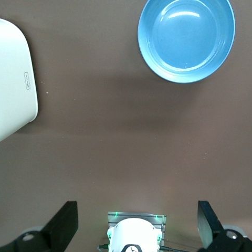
<question>Per the end effector's camera, does it need to go up or down to point at the toaster at [2, 79]?</question>
<answer>up</answer>
<question>How far should you strafe to line up with the toaster at [2, 79] in centimeters?</question>
<answer>26.0 cm to the left</answer>
<question>How far in front of the tool tip does the toaster at [2, 79] sit along the gripper's axis, ignoring sideways offset in centimeters?</question>
<answer>21.3 cm</answer>
